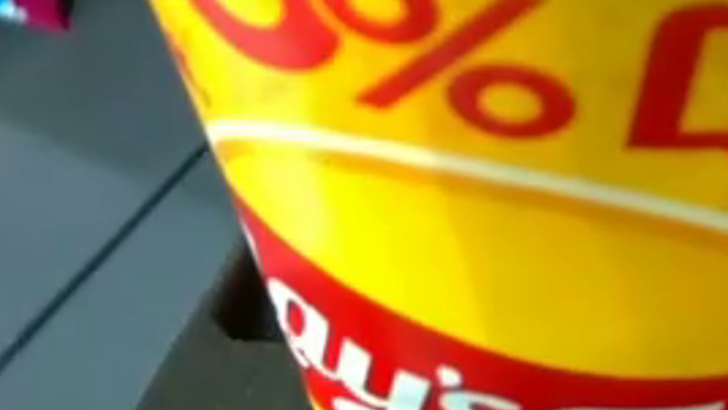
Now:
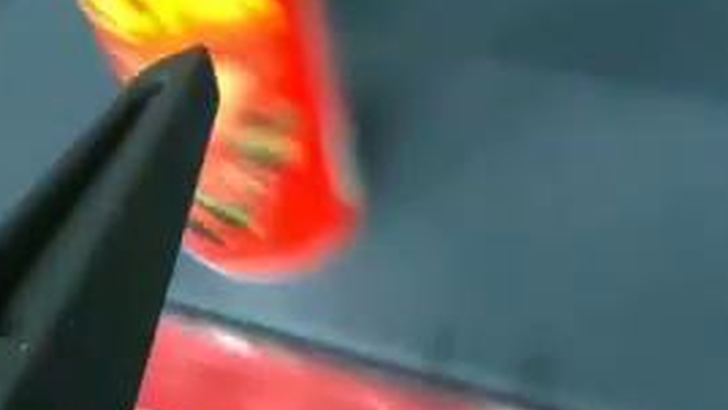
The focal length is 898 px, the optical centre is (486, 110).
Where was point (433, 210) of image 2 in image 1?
out of view
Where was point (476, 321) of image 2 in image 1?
out of view
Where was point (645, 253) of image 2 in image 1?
out of view
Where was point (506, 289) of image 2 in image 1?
out of view
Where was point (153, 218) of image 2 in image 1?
on the gripper
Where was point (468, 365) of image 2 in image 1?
out of view
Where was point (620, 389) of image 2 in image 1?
out of view
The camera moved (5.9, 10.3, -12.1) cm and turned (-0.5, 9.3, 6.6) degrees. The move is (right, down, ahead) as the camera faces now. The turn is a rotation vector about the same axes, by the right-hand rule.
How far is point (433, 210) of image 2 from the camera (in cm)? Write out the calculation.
In image 1: out of view, so can't triangulate
Depth by eye ≈ 31.5 cm
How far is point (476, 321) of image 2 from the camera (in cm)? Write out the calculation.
In image 1: out of view, so can't triangulate
Depth by eye ≈ 28.5 cm
